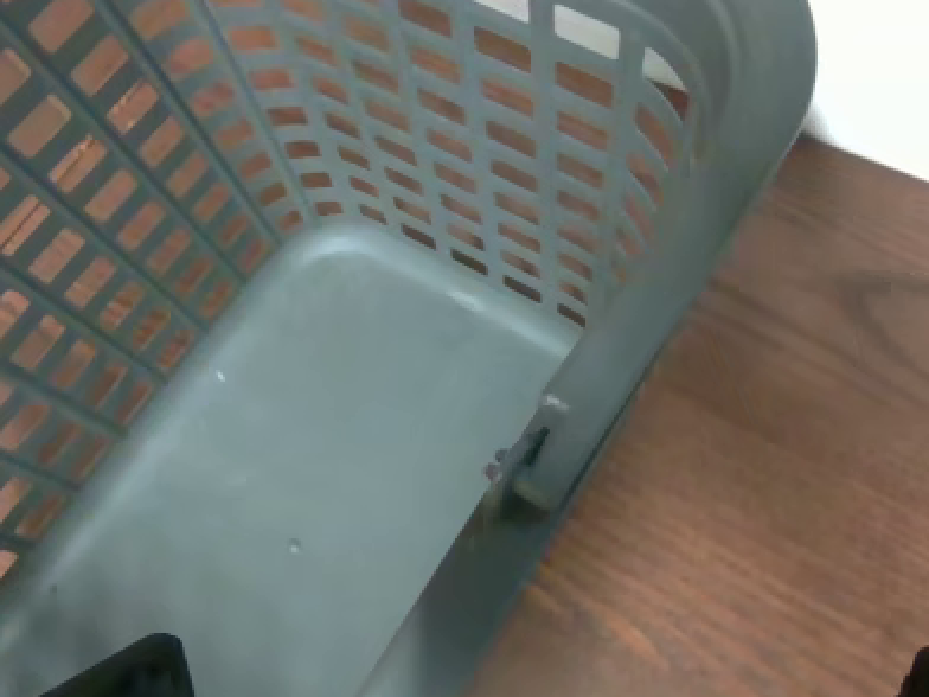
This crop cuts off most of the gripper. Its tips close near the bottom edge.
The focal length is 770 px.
**Question:** You're trying to reach the grey basket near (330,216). Move left or right? Format: JSON
**Answer:** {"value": "left"}

**Question:** Along the line the hand is pointing, how far ahead of the fingertips does the grey basket lie in centimetres? Round it. Format: JSON
**Answer:** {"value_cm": 39}

